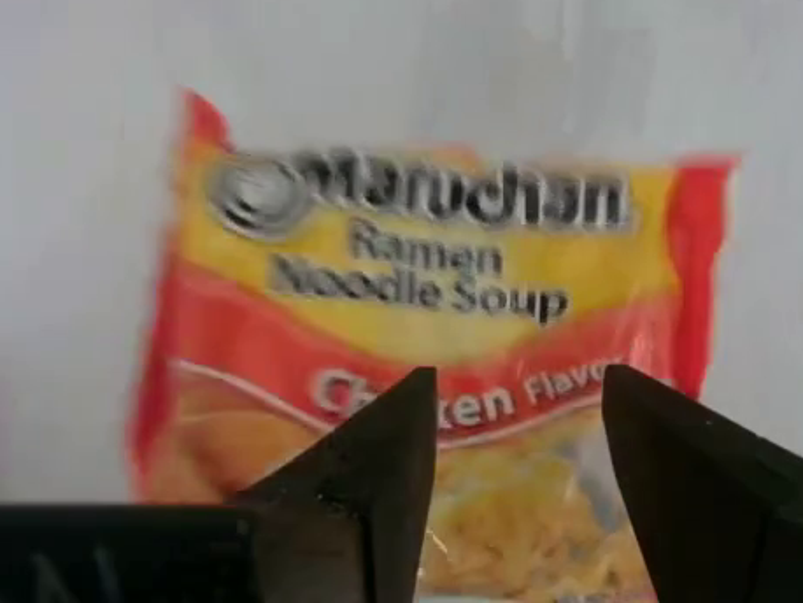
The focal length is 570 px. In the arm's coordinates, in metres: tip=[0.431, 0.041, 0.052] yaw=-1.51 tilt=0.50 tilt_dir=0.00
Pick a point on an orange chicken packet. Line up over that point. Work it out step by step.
Orange chicken packet: pixel (446, 325)
Going straight down, the gripper lands at: (502, 383)
Gap right in the image ≈ -0.014 m
Gap up in the image ≈ 0.014 m
Image right, in the arm's axes = (cos(yaw), sin(yaw)) = (cos(-1.51), sin(-1.51)) = (0.061, -0.998)
Image up, in the arm's axes = (-sin(yaw), cos(yaw)) = (0.998, 0.061)
Move = gap right × image right + gap up × image up = -0.014 × (0.061, -0.998) + 0.014 × (0.998, 0.061) = (0.013, 0.015) m
Goal = tip + move = (0.431, 0.041) + (0.013, 0.015) = (0.444, 0.056) m
Length of the move = √(0.013² + 0.015²) = 0.01985 m
Lined up already (within 0.02 m)? 0.01985 < 0.02, so yes
